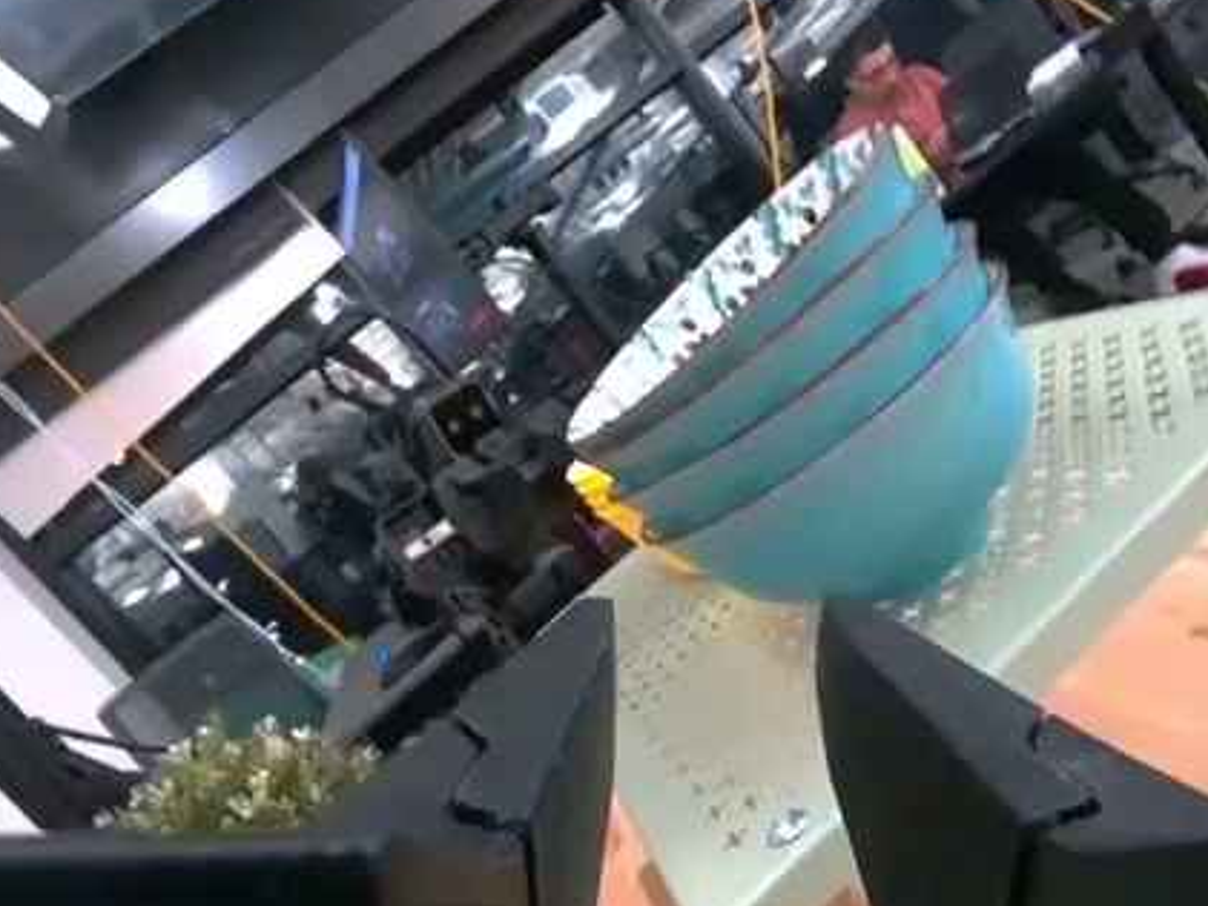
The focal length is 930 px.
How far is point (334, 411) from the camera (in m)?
3.638
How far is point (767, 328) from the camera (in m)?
0.201
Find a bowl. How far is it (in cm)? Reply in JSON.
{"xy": [859, 531], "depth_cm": 21.7}
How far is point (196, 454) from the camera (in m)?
3.546
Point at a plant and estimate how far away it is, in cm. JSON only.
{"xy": [253, 784], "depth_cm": 59.5}
